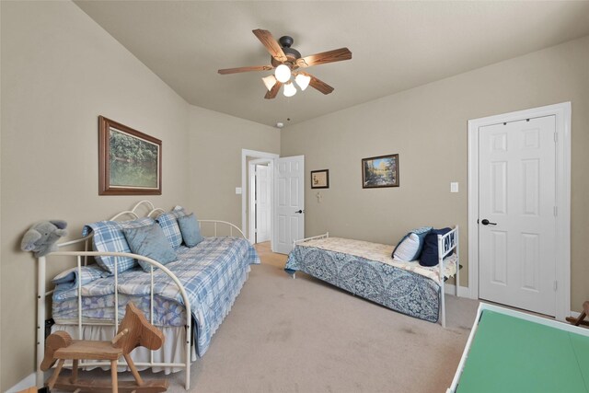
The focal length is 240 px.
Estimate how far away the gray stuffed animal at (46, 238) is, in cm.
142.7
